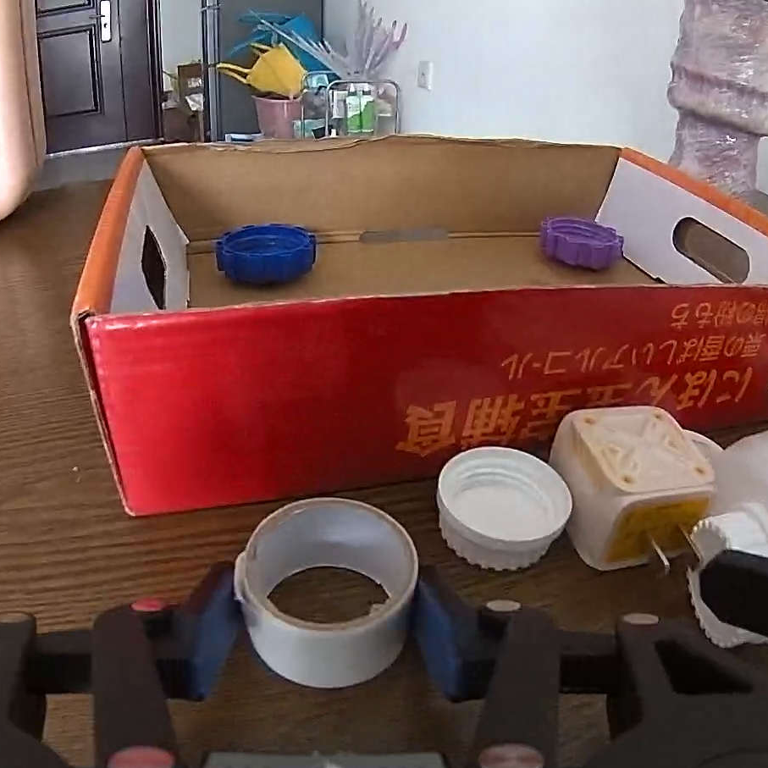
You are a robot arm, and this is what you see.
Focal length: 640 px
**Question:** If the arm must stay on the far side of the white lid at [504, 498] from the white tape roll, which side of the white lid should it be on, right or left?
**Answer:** right

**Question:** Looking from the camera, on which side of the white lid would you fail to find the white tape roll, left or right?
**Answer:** right

